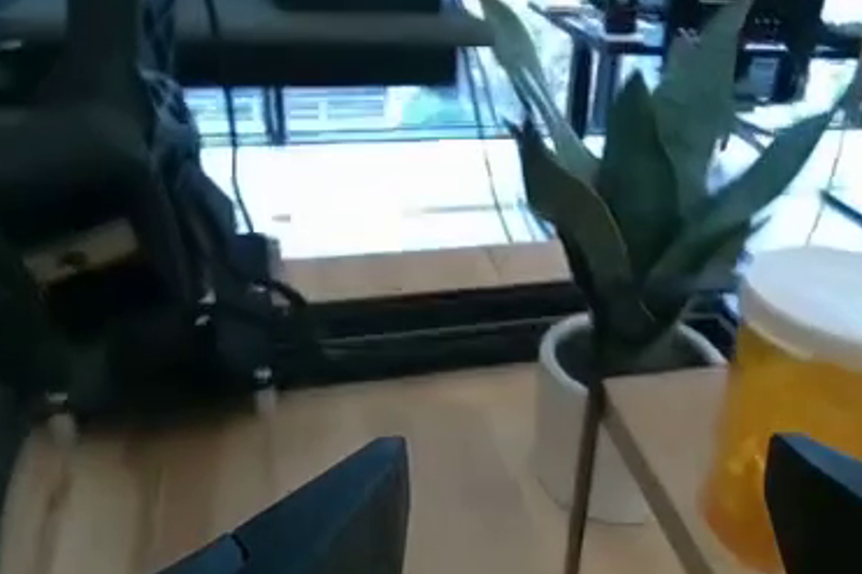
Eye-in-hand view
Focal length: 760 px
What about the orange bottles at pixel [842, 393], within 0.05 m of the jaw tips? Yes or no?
no

